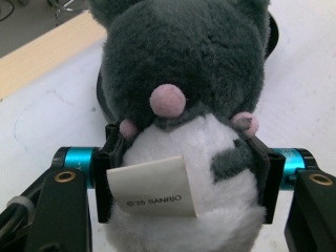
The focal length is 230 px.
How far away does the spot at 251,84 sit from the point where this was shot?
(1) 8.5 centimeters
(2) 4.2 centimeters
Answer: 1
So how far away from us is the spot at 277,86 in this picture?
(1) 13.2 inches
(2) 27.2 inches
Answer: 1
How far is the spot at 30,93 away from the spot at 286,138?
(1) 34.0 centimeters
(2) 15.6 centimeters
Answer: 1
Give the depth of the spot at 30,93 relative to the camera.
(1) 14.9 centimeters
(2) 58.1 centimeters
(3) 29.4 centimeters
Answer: 3
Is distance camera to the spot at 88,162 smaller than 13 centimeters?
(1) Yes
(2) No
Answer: 1
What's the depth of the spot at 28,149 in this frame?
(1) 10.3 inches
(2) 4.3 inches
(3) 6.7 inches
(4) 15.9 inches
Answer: 1
